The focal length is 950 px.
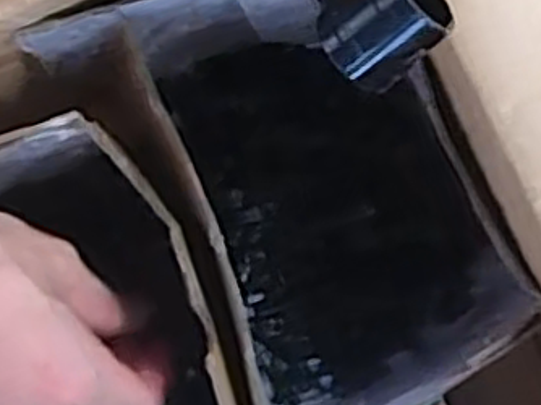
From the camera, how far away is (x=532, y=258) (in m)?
0.35

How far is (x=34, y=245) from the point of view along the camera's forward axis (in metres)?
0.39

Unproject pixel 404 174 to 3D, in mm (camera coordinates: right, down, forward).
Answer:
(63, -13, 443)

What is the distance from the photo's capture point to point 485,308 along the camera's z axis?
1.503 feet

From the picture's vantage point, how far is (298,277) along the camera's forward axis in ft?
1.46

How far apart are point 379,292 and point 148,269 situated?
10.8cm

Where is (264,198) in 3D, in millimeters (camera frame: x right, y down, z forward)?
(-2, -2, 445)

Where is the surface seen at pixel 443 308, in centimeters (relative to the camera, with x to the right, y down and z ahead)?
(8.3, 5.1, 45.8)

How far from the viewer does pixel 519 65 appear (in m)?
0.34

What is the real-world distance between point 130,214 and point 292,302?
8.7cm

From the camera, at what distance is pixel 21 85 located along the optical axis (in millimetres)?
442

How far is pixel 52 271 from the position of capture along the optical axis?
388 millimetres

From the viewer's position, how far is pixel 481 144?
0.35 m

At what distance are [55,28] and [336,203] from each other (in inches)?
5.67

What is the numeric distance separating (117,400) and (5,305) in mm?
58

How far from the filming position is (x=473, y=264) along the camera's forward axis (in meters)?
0.46
